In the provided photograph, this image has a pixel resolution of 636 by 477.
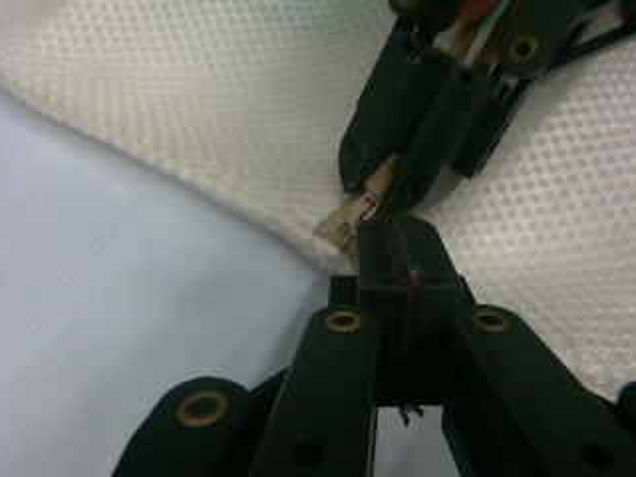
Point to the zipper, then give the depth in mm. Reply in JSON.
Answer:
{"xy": [352, 215], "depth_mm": 104}

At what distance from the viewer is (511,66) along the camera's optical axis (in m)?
0.086

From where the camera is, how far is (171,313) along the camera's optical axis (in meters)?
0.119

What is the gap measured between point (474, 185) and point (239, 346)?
8.0 centimetres

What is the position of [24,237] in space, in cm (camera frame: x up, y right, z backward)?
(0.0, -8.6, -13.3)

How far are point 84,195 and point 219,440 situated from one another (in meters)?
0.112

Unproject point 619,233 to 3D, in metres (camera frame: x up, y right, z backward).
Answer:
(0.001, 0.086, -0.116)

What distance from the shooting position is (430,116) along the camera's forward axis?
0.096 metres

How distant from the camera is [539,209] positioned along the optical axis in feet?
0.392

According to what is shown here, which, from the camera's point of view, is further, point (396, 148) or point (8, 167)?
point (8, 167)

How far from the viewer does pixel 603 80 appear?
0.123 m

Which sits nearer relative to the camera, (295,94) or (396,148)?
(396,148)

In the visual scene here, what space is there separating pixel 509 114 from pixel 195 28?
0.118 meters

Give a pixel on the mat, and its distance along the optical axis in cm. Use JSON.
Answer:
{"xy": [233, 118], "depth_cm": 14.8}

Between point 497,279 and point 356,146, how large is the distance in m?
0.048

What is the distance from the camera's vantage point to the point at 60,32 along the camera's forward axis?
6.31 inches

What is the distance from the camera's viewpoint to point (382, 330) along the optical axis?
0.073 metres

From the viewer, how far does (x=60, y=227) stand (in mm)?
134

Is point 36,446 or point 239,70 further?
point 239,70
